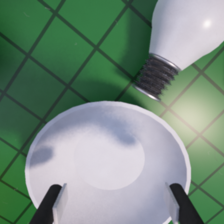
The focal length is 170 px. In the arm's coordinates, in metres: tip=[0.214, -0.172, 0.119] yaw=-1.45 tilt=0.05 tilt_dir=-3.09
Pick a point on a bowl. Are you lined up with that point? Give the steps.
Bowl: pixel (108, 164)
Spot straight below the gripper: (115, 155)
Error right in the picture: about -0.007 m
Error up in the picture: about -0.009 m
Picture right, in the arm's axes = (cos(yaw), sin(yaw)) = (cos(-1.45), sin(-1.45)) = (0.121, -0.993)
Picture up, in the arm's axes = (-sin(yaw), cos(yaw)) = (0.993, 0.121)
Move = error right * picture right + error up * picture up = -0.007 * (0.121, -0.993) + (-0.009) * (0.993, 0.121) = (-0.010, 0.006) m
Goal = tip + move = (0.214, -0.172) + (-0.010, 0.006) = (0.204, -0.166) m
Distance to move = sqrt((-0.010)^2 + 0.006^2) = 0.012 m
Lined up (within 0.02 m)? 0.012 < 0.02, so yes
